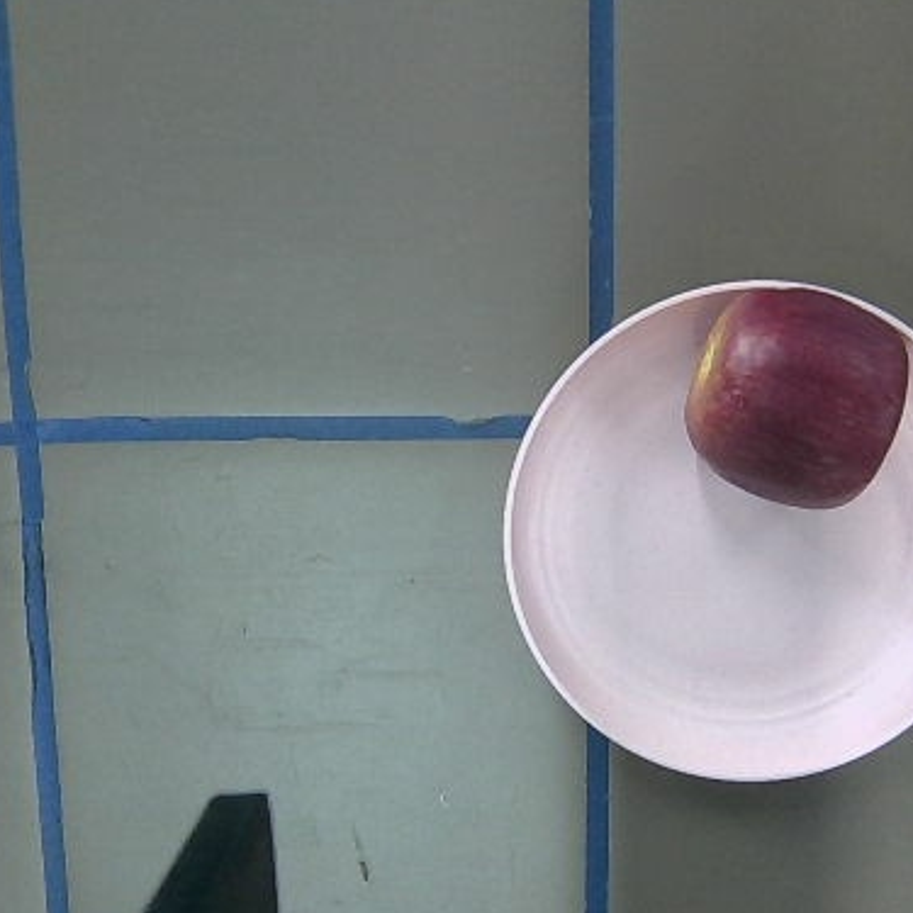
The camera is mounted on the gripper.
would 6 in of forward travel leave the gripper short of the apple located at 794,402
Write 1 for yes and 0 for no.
1

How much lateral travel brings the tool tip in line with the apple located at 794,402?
7.2 cm to the right, more or less.

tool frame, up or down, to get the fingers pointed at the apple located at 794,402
Move the gripper up.

